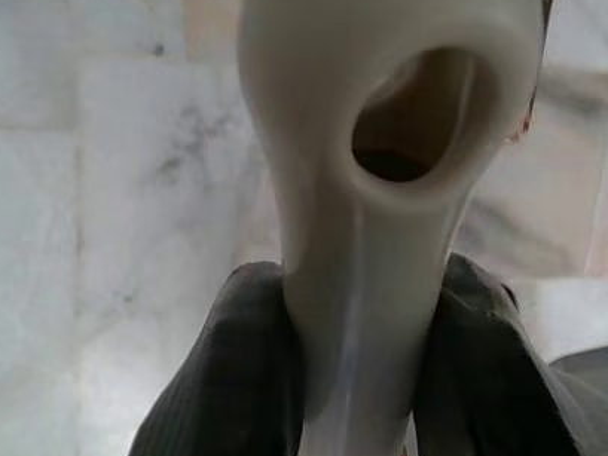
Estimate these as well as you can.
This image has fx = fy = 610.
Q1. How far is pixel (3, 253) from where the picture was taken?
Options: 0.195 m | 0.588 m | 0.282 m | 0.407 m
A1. 0.588 m

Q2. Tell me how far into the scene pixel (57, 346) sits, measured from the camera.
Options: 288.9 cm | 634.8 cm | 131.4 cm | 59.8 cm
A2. 59.8 cm

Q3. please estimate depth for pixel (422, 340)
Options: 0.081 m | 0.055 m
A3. 0.081 m

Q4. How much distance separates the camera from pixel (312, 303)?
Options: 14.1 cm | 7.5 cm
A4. 7.5 cm

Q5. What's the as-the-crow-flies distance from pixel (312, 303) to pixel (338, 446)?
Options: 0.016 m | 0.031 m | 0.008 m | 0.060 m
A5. 0.031 m

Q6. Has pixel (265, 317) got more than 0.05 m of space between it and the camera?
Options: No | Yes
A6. Yes

